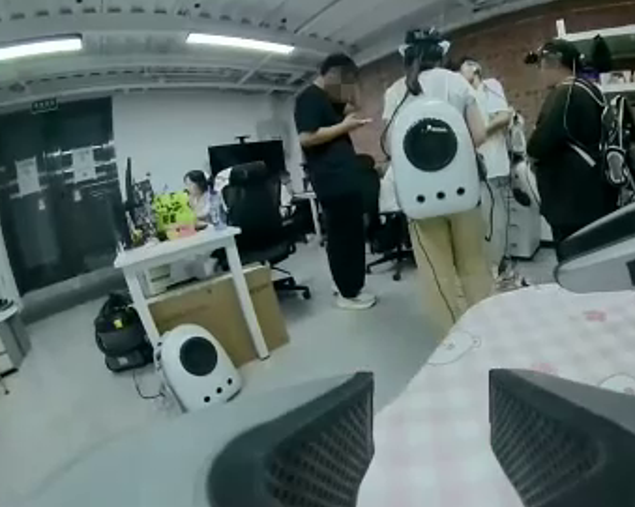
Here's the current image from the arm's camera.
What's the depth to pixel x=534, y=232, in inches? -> Its depth is about 79.0 inches.
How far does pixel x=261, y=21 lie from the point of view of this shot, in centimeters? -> Approximately 279.4 centimeters.
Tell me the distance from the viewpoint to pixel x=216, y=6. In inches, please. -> It's 94.2 inches away.
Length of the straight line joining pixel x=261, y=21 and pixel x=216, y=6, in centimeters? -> That's roughly 58.7 centimeters.
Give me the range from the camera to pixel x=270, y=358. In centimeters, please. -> About 168.8 centimeters.
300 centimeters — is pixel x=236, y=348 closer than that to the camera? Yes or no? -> yes
